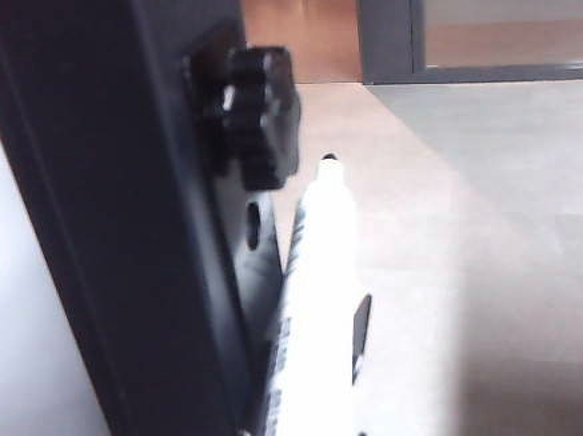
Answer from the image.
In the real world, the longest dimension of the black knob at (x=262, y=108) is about 2.3 centimeters.
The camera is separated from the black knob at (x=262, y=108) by 9.0 centimeters.
